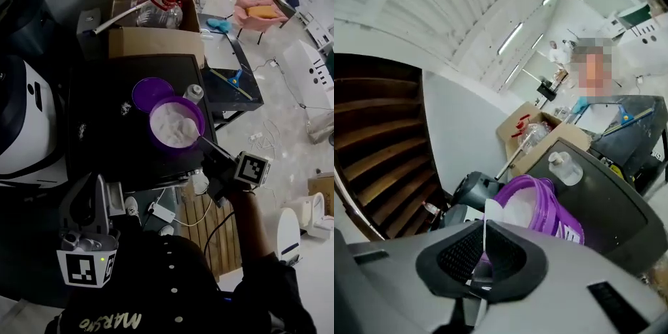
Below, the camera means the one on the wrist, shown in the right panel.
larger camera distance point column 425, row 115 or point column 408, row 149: point column 425, row 115
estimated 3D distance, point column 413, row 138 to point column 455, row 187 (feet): 3.5
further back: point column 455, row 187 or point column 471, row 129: point column 455, row 187
